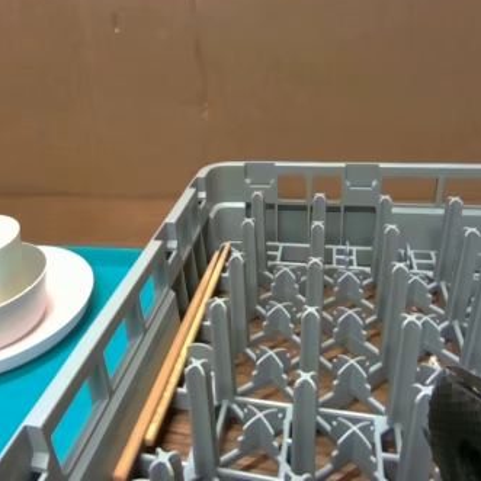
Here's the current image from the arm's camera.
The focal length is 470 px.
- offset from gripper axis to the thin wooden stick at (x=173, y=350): 2.3 cm left / 15.5 cm down
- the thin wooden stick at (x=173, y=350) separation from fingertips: 25.0 cm
